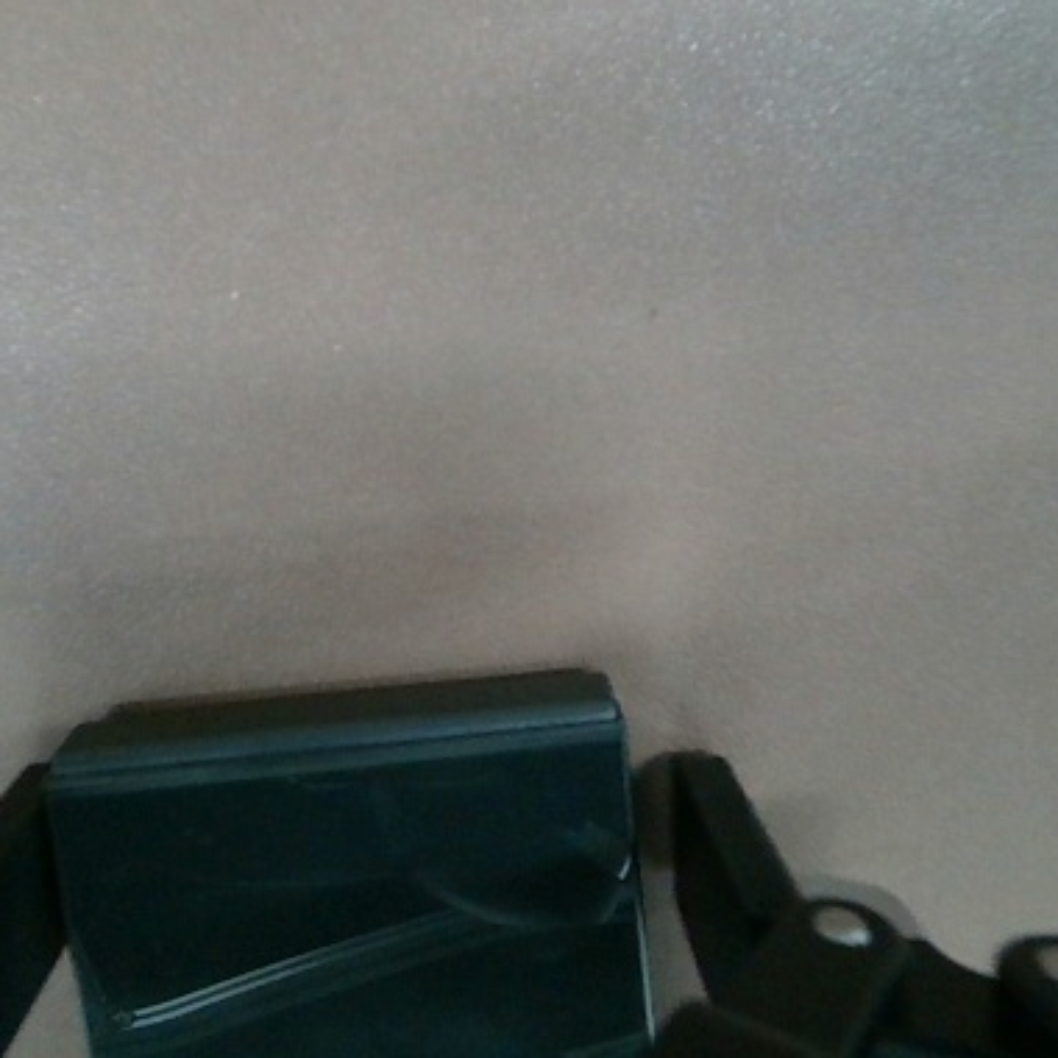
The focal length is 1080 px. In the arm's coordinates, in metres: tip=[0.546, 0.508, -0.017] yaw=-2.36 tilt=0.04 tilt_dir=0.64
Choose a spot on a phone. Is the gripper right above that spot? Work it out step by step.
Phone: at (346, 895)
Going straight down, the gripper lands at: (378, 786)
Gap right in the picture ≈ 0.000 m
Gap up in the picture ≈ 0.004 m
Picture right, in the arm's axes = (cos(yaw), sin(yaw)) = (cos(-2.36), sin(-2.36)) = (-0.710, -0.704)
Picture up, in the arm's axes = (-sin(yaw), cos(yaw)) = (0.704, -0.710)
Move = gap right * picture right + gap up * picture up = 0.000 * (-0.710, -0.704) + 0.004 * (0.704, -0.710) = (0.003, -0.003) m
Goal = tip + move = (0.546, 0.508) + (0.003, -0.003) = (0.549, 0.505) m
Distance to move = sqrt(0.003^2 + (-0.003)^2) = 0.004 m
Lined up (within 0.02 m)? 0.004 < 0.02, so yes
